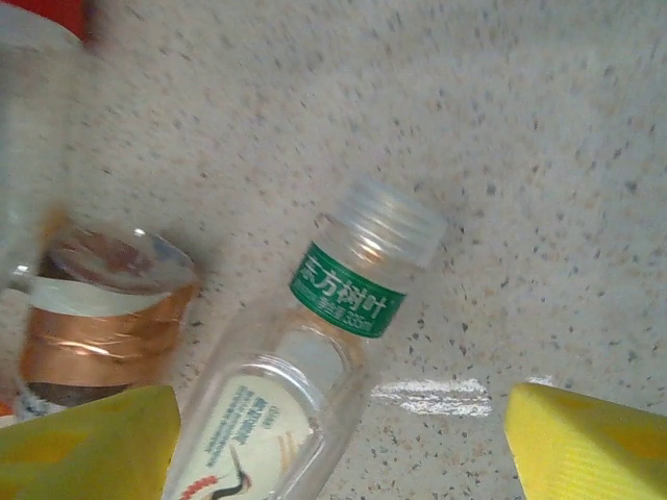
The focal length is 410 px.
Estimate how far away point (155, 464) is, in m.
0.083
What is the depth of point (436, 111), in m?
0.165
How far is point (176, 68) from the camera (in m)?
0.188
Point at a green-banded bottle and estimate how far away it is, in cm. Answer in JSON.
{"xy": [334, 314], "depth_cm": 13.2}
